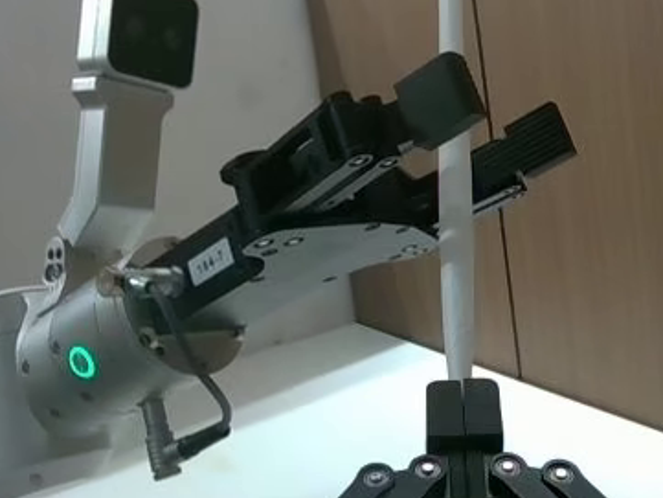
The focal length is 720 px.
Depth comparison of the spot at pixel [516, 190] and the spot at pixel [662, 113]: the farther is the spot at pixel [662, 113].
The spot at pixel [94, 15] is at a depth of 29.4 centimetres.
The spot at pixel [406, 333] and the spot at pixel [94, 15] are 73.8 centimetres apart.
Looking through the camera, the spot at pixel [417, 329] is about 94.7 centimetres away.
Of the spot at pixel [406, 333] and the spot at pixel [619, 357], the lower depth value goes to the spot at pixel [619, 357].
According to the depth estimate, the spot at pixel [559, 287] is 68.4 centimetres from the camera.
